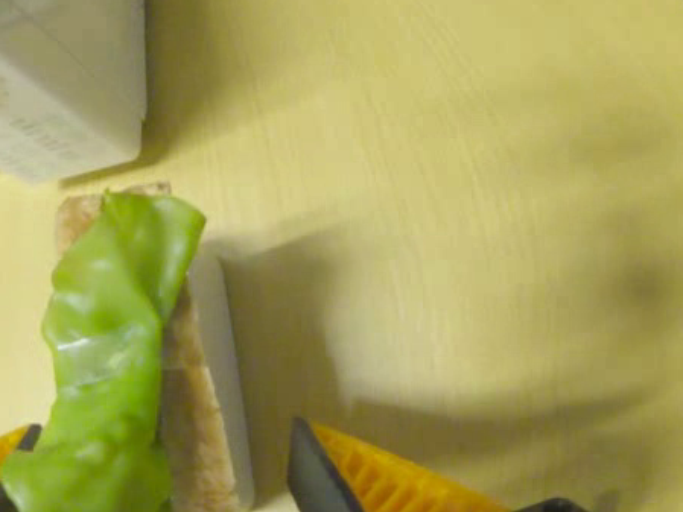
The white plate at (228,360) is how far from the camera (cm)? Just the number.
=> 20.8
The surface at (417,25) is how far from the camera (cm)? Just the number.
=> 25.5
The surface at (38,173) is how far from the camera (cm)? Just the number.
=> 23.5
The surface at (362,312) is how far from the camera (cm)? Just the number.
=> 21.9
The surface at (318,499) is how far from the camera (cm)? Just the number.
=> 12.1
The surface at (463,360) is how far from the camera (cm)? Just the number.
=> 20.7
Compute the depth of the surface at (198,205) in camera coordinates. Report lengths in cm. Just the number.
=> 24.4
